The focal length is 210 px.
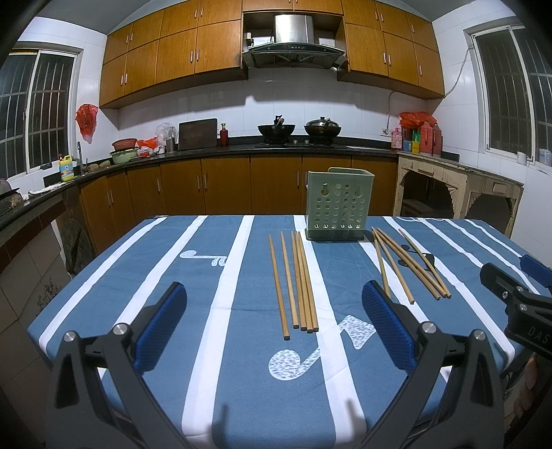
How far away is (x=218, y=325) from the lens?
0.761ft

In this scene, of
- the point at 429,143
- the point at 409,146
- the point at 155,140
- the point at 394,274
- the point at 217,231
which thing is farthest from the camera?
the point at 155,140

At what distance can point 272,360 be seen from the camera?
189 mm

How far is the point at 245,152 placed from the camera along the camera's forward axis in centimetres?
147.6

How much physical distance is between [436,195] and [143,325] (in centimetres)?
208.9

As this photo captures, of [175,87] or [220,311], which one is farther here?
[175,87]

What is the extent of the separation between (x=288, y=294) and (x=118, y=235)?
1793mm

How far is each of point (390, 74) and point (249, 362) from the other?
216.4 centimetres

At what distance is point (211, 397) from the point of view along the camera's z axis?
0.468 ft

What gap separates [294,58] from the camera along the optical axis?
143.8cm

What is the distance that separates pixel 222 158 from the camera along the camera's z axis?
149.4 centimetres

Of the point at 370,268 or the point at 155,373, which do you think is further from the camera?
the point at 370,268

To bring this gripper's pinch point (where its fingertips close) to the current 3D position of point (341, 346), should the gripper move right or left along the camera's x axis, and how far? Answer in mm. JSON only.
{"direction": "right", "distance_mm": 73}

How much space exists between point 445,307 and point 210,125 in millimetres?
2189

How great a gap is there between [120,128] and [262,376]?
2.864m

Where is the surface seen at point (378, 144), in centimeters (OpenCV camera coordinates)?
(108.4, -84.9, 192.6)

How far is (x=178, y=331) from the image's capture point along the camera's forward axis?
0.704 ft

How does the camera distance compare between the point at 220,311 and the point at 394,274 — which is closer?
the point at 220,311

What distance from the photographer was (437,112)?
155.1 cm

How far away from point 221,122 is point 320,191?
189.2 cm

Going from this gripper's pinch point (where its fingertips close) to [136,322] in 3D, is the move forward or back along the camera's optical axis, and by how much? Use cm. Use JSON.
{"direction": "back", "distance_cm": 6.1}

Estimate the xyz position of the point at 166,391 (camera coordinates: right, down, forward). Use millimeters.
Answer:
(-107, 163, 139)

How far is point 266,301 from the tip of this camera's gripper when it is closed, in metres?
0.161

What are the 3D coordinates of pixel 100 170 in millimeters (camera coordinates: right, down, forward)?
(-1397, -436, 1223)

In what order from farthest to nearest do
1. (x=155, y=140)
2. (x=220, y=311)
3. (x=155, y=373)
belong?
(x=155, y=140), (x=220, y=311), (x=155, y=373)

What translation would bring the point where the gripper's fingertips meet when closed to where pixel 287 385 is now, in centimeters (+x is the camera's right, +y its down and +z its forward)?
(1.1, 11.8, 3.0)

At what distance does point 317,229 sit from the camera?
435 mm
